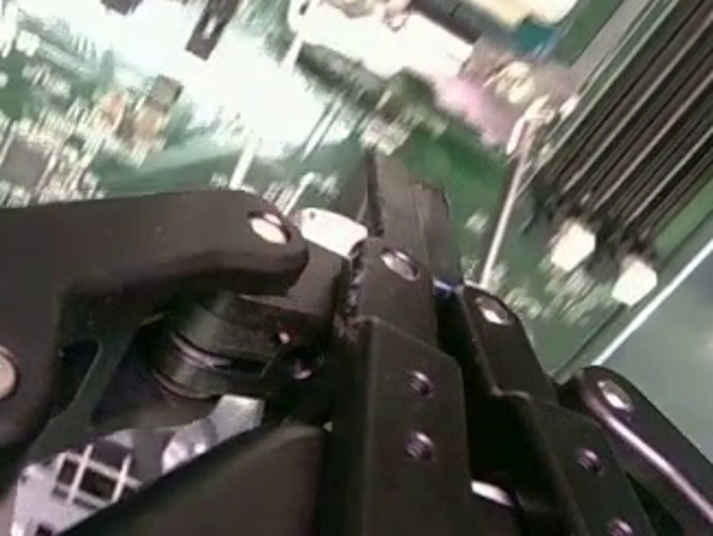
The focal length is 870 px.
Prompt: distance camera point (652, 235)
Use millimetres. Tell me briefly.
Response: Point (652, 235) lies at roughly 234 millimeters from the camera.

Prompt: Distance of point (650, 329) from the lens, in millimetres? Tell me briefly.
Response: By my estimate, point (650, 329) is 241 millimeters from the camera.

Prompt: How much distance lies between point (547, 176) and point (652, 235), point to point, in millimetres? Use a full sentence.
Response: A string stretched from point (547, 176) to point (652, 235) would measure 35 millimeters.

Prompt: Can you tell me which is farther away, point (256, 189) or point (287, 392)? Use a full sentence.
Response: Between point (256, 189) and point (287, 392), the object deeper in the scene is point (256, 189).

